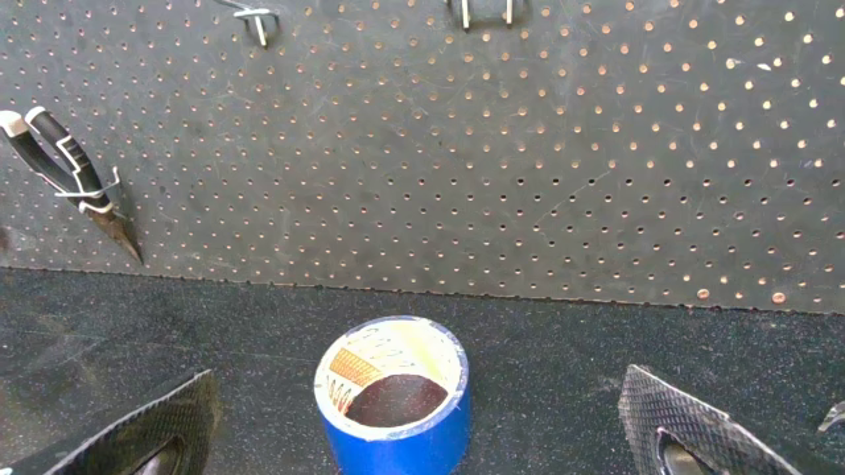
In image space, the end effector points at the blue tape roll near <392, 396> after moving down.
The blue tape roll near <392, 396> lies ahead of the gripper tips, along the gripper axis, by 136 mm.
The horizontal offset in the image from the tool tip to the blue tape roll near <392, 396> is 22 mm to the left.
